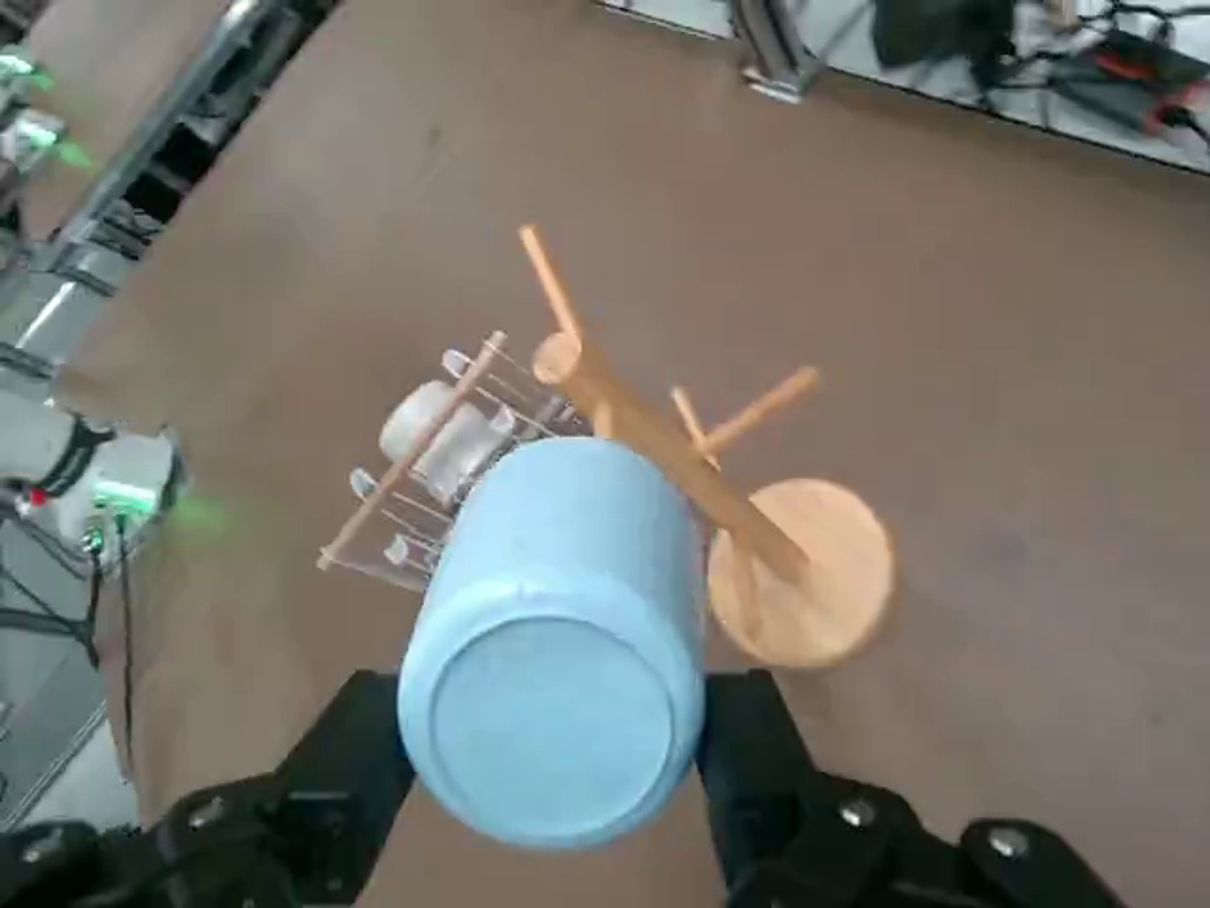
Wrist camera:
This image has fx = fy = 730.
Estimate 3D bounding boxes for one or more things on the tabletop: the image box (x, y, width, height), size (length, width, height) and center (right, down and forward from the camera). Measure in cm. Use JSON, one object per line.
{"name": "wooden mug tree", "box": [520, 227, 374, 441], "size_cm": [20.3, 13.7, 34.3], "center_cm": [8.3, 0.4, 44.1]}

